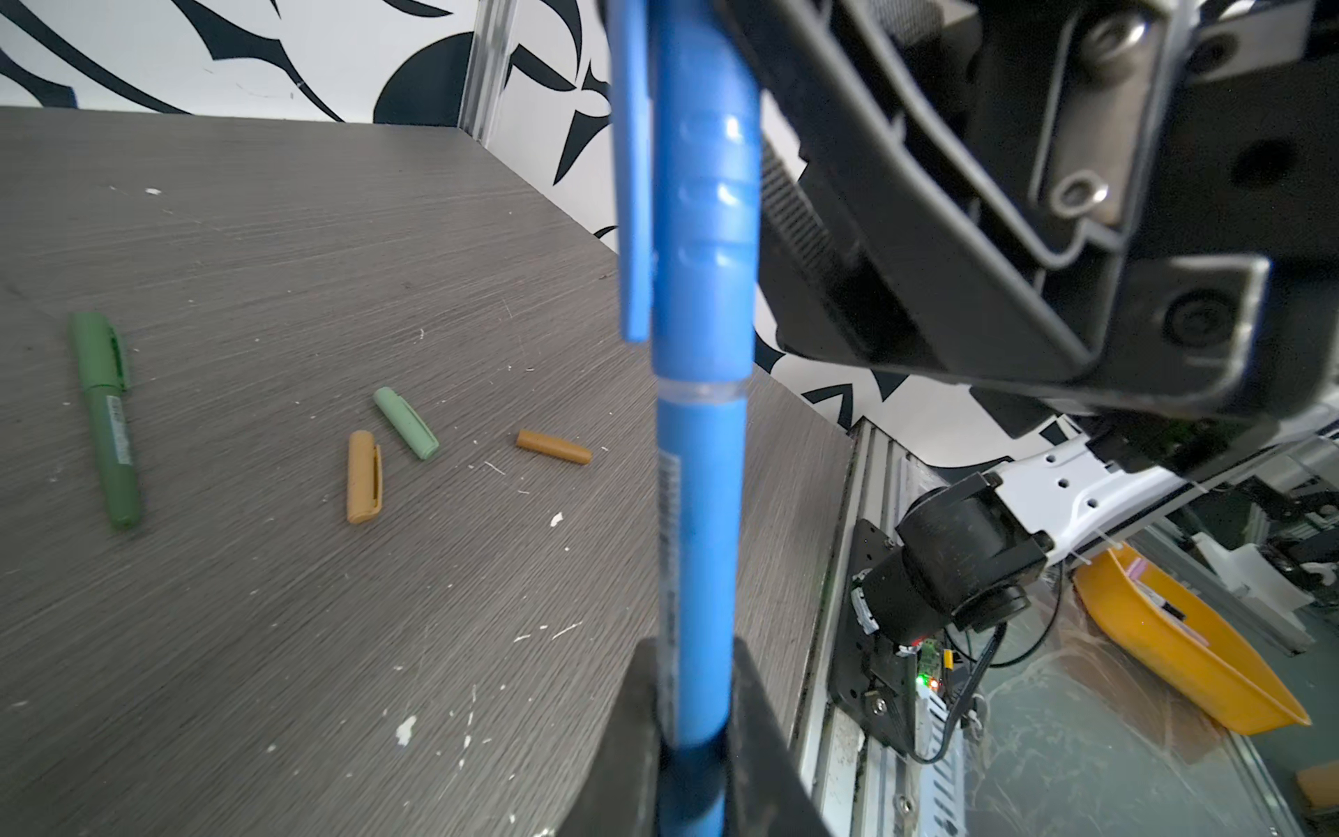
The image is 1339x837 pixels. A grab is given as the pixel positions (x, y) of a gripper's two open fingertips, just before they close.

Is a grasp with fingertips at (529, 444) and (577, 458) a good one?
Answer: No

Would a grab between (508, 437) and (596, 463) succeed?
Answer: Yes

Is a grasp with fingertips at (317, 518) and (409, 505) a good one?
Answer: Yes

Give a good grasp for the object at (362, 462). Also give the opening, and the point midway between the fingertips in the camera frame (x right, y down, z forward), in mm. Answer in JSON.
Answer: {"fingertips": [[363, 547], [367, 425]], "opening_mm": 85, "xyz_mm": [-197, 46, 286]}

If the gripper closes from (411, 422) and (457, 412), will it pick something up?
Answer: No

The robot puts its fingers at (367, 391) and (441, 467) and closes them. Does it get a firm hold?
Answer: Yes

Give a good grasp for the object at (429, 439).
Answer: [[369, 384], [445, 473]]

